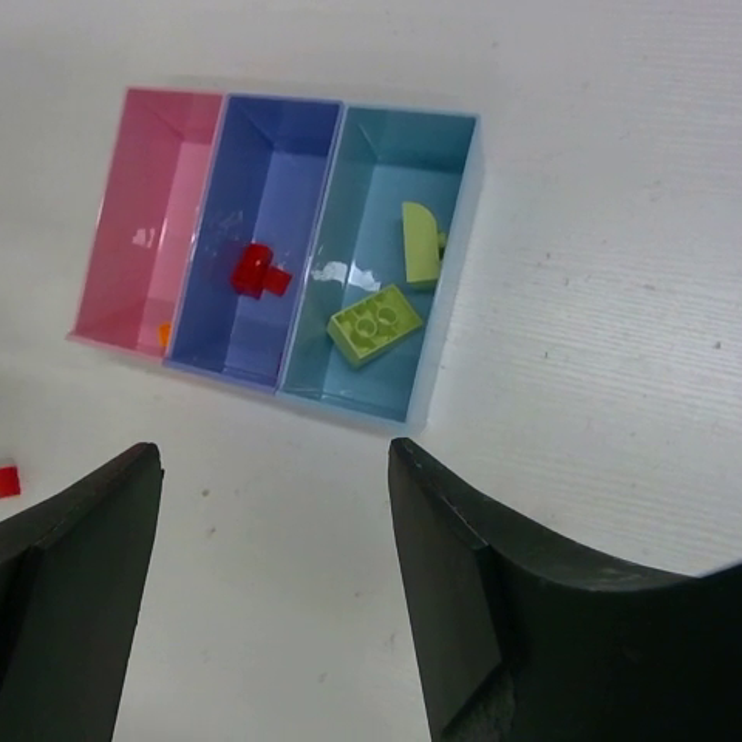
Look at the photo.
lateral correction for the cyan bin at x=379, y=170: 61 mm right
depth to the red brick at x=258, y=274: 409 mm
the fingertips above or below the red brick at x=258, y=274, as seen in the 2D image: below
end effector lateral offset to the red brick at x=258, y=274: 18 mm left
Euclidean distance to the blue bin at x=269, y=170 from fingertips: 317 mm
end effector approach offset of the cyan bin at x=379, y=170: 273 mm
